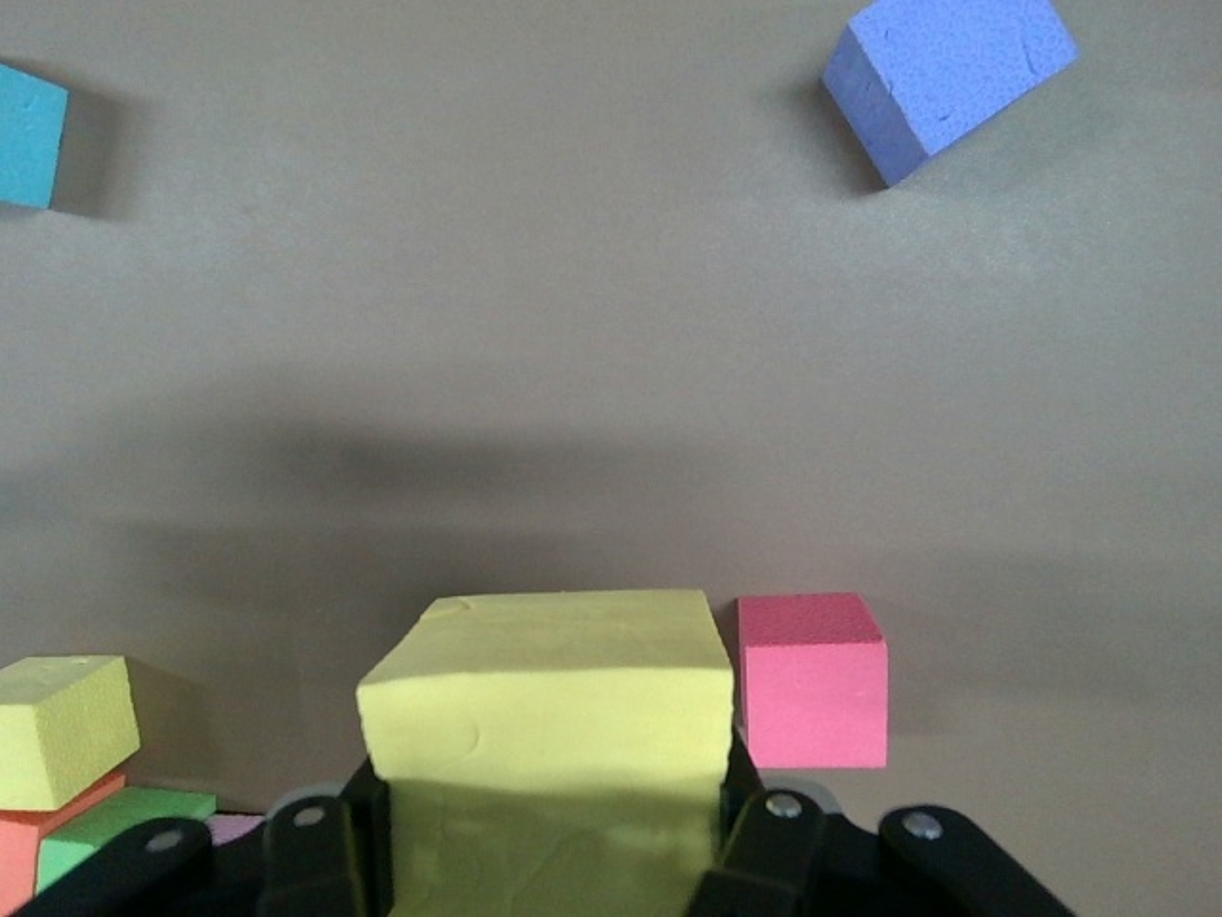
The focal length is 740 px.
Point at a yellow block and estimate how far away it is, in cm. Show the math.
Location: (65, 705)
Endpoints: (69, 658), (69, 799)
Size in pixels = 799 - 658 = 141 px
Physical size ~ 7.6 cm
Depth = focal length * physical size / size in pixels = 740 * 7.6 / 141 = 39.9 cm
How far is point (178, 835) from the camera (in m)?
0.105
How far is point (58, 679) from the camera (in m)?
0.401
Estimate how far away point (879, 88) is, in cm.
27.7
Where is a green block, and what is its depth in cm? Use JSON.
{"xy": [138, 803], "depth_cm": 42.3}
